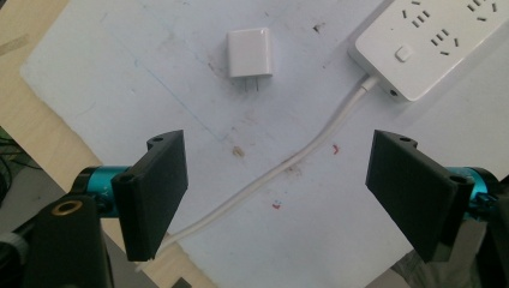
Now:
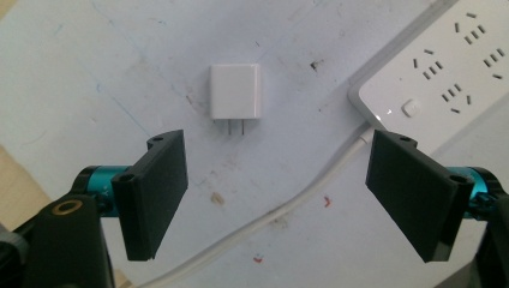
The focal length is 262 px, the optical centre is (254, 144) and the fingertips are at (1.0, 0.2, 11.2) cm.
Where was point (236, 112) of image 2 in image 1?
[251, 71]
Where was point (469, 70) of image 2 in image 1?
[455, 15]
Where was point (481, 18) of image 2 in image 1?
out of view
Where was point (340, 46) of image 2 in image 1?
[338, 9]
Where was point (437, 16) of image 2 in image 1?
out of view
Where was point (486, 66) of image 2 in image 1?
[470, 11]
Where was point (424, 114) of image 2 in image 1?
[416, 58]
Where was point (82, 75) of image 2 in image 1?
[123, 53]
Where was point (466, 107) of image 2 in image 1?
[454, 49]
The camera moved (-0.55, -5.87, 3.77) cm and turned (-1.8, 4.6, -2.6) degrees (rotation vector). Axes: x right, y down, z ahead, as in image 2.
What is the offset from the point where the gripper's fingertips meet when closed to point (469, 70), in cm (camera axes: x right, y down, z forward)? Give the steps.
Same point in image 1: (455, 15)
Lens distortion: small
With the camera's turn undone = (455, 15) rotated by (1.8, -4.6, 2.6) degrees = (432, 21)
Parallax in y = 21 − 70 = -49 px
Pixels from centre = 21 − 144 = -123 px
Depth = (focal length × move down − pixels from centre × move ahead) / parallax = (262 × (-5.87) − (-123) × 3.77) / (-49) = (-1537.94 − (-463.71)) / (-49) = -1074.23 / (-49) = 21.9 cm
Right of the camera ≈ 18.2 cm
Down from the camera ≈ -6.3 cm
Offset = (right, down, depth) − fingertips = (18.2, -6.3, 21.9) − (1.0, 0.2, 11.2) = (17.2, -6.5, 10.7) cm
Between the fingers? no
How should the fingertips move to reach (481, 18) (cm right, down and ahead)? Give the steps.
Same point in image 1: out of view, so can't triangulate
Estimated depth ≈ 21.2 cm
Right of the camera ≈ 18.6 cm
Down from the camera ≈ -10.3 cm
Offset = (right, down, depth) − fingertips = (18.6, -10.3, 21.2) − (1.0, 0.2, 11.2) = (17.6, -10.5, 10.0) cm
Between the fingers? no
